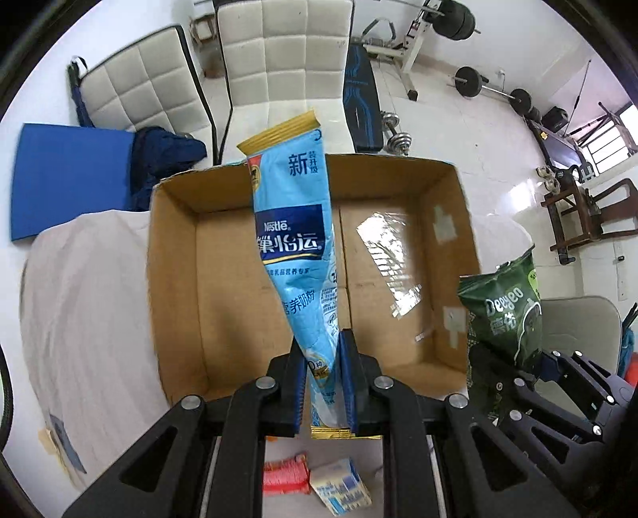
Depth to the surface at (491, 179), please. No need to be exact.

The surface at (491, 179) sits about 123 cm away.

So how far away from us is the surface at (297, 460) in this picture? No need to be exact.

27 cm, roughly.

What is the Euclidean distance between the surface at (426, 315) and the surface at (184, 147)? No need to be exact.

Just about 78 cm.

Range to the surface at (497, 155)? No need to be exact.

Somewhere near 128 cm.

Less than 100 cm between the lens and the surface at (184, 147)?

Yes

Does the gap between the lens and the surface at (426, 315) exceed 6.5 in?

Yes

